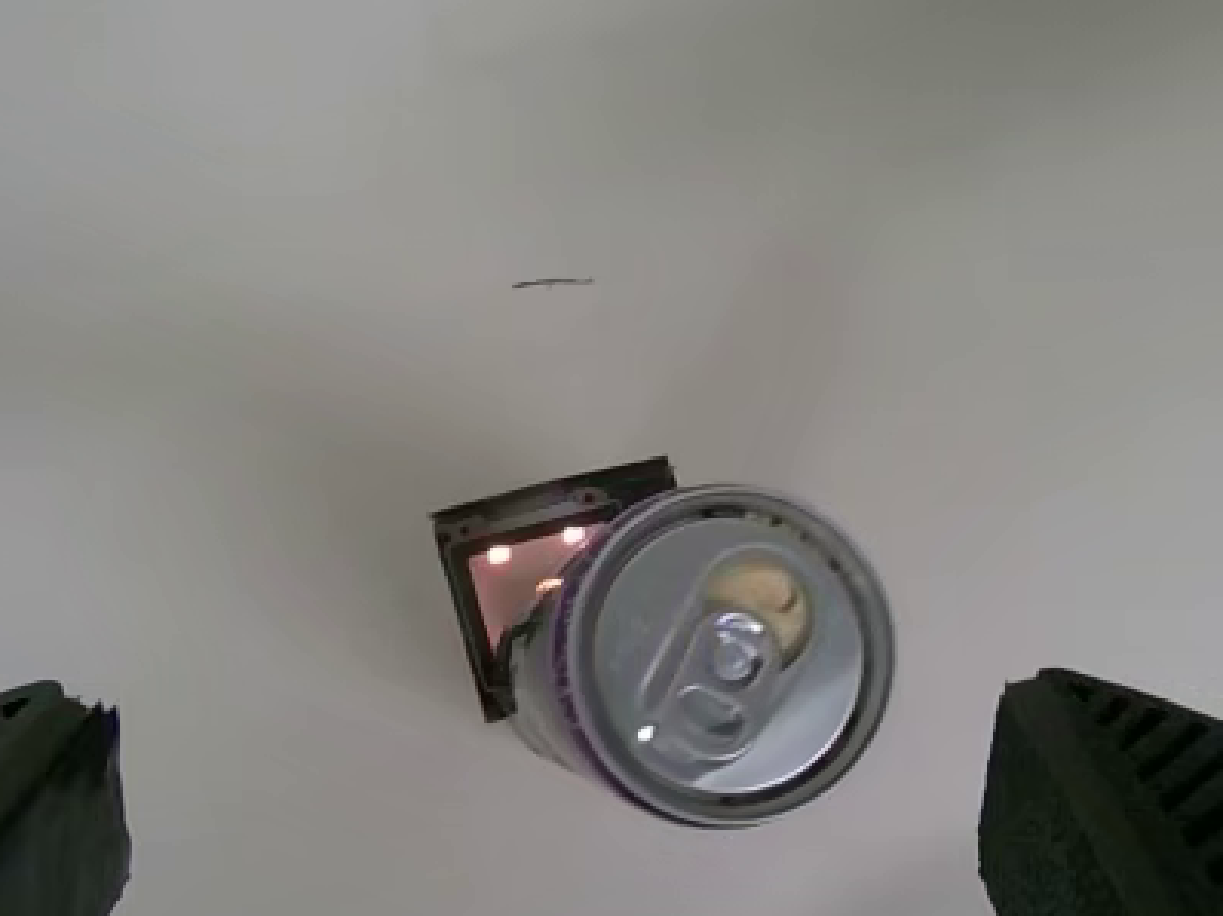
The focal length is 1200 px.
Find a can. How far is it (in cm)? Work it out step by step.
Location: (700, 663)
Edges: (631, 798), (786, 498)
Size in the image = √((786 - 631)² + (798 - 498)²) = 338 px
Actual size ≈ 5.5 cm
Depth = focal length · actual size / size in the image = 1200 · 5.5 / 338 = 19.5 cm
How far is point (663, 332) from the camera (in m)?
0.350
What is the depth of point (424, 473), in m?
0.335
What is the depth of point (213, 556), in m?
0.323
